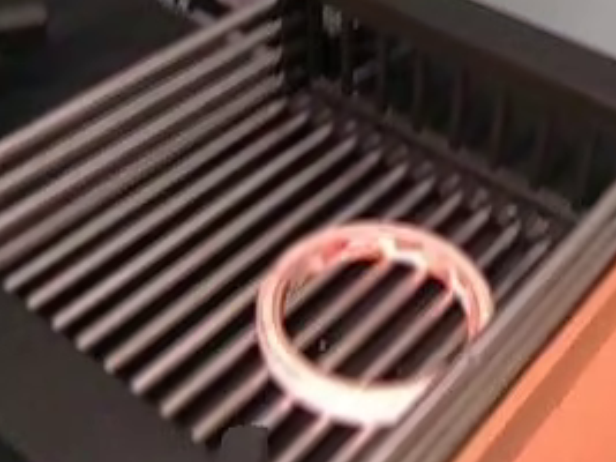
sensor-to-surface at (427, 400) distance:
259 mm
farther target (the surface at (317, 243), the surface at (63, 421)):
the surface at (317, 243)
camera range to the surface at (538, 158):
392 mm
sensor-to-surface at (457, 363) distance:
270 mm
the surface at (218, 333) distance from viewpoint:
370 mm
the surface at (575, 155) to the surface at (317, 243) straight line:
122 mm
